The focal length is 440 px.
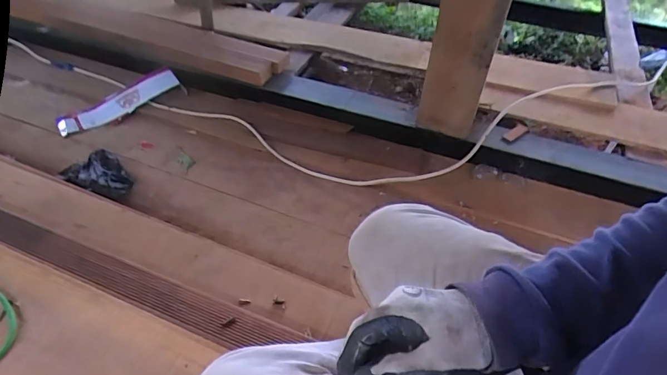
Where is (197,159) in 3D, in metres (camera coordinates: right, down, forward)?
(-0.374, -0.077, 1.205)

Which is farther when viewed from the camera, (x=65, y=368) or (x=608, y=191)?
(x=608, y=191)

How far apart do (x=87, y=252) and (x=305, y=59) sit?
0.95 meters

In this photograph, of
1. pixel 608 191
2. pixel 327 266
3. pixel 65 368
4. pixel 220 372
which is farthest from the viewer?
pixel 608 191

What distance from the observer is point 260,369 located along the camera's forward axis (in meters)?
0.38

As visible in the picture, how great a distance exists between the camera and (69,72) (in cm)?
148.4

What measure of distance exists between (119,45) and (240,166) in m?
0.69

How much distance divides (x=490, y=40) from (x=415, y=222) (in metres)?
0.60

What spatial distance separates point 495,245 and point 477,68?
639 mm

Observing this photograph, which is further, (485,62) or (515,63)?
(515,63)

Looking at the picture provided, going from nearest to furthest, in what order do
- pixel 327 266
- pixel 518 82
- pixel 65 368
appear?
pixel 65 368 < pixel 327 266 < pixel 518 82

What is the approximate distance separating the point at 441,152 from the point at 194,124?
722 mm

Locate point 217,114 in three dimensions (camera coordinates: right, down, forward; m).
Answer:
(-0.349, -0.218, 1.315)

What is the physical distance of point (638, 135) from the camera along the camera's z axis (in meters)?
1.15

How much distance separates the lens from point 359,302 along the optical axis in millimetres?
775

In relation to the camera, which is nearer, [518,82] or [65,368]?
[65,368]

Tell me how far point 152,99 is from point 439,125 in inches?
34.33

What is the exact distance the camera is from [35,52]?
158.6 cm

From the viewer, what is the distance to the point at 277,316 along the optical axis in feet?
2.48

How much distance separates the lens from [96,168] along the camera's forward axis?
1057mm

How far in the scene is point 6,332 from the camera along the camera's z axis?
0.56 m

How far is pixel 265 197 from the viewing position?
109.2cm

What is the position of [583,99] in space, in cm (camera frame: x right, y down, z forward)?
(71.6, -25.3, 125.6)
